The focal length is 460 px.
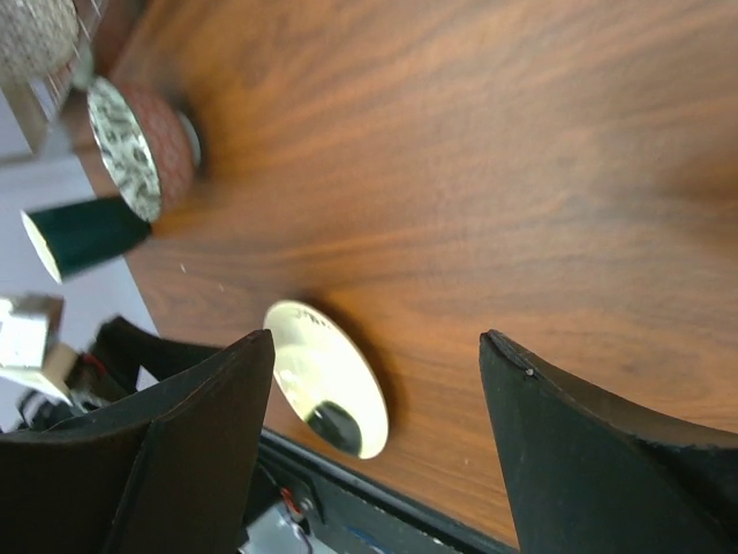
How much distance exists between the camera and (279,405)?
0.514 m

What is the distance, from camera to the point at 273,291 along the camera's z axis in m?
0.414

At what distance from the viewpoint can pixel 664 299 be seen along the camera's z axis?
18.9cm

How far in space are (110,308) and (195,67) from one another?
49.3cm

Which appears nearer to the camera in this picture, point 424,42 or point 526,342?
point 424,42

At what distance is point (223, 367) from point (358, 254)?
8.27 inches

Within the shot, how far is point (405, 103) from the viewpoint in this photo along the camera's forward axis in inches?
9.32

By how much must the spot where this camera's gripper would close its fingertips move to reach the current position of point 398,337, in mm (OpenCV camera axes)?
(16, 19, 170)

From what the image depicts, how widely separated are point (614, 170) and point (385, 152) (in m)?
0.123

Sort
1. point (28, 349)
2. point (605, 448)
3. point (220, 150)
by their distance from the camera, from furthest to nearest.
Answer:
point (220, 150)
point (28, 349)
point (605, 448)

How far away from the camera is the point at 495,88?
0.201 metres

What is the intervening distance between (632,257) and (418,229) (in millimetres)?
115

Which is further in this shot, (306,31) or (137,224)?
(137,224)

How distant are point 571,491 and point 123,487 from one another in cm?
7.2

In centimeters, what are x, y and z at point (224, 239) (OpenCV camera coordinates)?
(-14.9, -4.3, 43.8)

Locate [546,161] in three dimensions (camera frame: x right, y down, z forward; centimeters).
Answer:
(7.4, -5.4, 19.9)

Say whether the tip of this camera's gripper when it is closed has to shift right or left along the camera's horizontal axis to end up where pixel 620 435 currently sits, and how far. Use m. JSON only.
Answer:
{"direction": "right", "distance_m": 0.036}

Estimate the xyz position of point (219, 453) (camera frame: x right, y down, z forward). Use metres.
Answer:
(-0.035, 0.038, 0.101)

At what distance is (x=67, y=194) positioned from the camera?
658 mm

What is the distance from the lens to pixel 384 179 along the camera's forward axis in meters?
0.268

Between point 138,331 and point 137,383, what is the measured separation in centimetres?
4.7

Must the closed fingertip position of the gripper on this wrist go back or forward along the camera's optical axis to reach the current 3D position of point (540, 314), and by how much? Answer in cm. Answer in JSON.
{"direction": "forward", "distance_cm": 8.4}

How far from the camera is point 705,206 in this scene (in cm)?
16.6

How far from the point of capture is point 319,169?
0.302 m

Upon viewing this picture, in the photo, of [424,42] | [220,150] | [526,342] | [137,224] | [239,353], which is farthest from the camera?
[137,224]

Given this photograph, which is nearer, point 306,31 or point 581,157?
point 581,157

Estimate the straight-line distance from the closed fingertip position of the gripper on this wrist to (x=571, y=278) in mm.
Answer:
115
